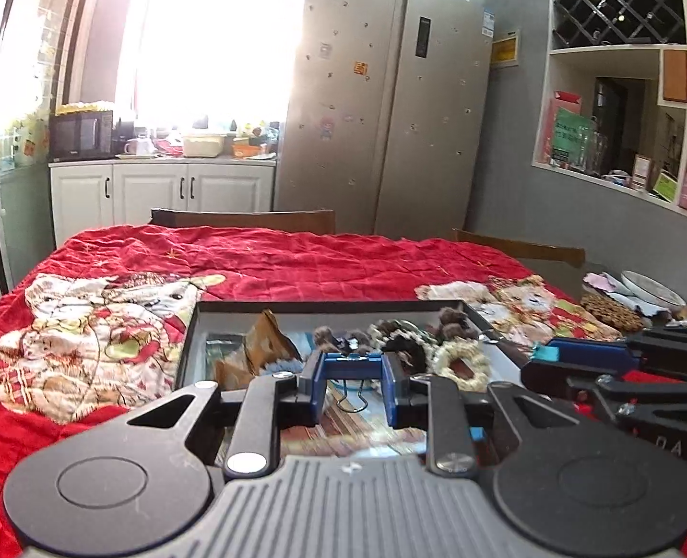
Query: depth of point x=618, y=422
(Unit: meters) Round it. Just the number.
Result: 0.1
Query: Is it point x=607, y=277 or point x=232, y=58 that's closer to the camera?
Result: point x=607, y=277
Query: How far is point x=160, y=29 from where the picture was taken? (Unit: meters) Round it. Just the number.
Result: 1.7
